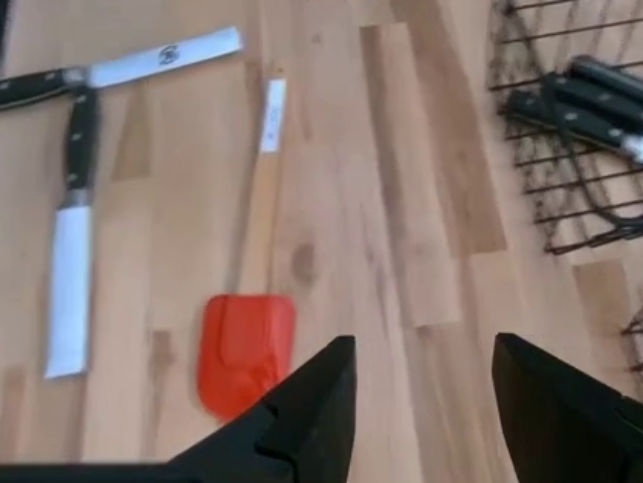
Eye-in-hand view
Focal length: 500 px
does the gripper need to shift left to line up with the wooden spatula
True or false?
True.

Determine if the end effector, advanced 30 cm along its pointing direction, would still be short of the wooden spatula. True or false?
False.

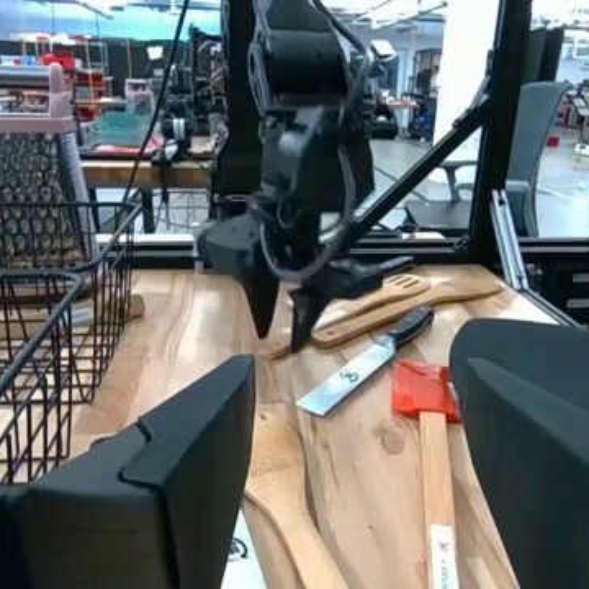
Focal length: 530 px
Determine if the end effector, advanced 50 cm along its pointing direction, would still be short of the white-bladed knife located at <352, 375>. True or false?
False.

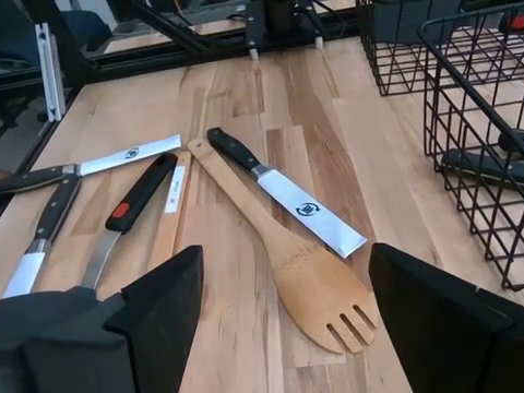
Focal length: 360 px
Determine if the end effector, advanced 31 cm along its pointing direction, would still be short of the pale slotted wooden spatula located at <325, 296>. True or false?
False.

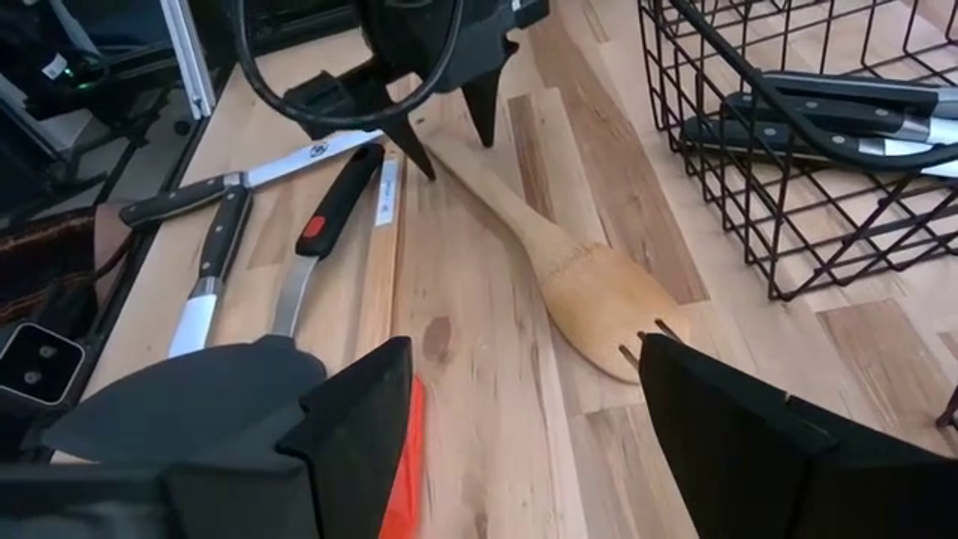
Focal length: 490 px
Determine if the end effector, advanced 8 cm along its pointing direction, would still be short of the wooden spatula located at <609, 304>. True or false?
True.

